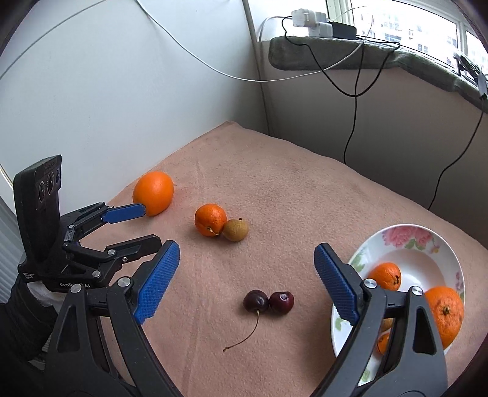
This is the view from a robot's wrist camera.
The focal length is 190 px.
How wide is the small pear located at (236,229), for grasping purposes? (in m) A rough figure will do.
It measures about 0.03 meters.

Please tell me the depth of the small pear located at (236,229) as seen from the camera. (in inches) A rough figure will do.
Approximately 8 inches.

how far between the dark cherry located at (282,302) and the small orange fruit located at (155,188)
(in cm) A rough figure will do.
Close to 23 centimeters.

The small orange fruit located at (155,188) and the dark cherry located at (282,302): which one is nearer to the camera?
The closer one is the dark cherry.

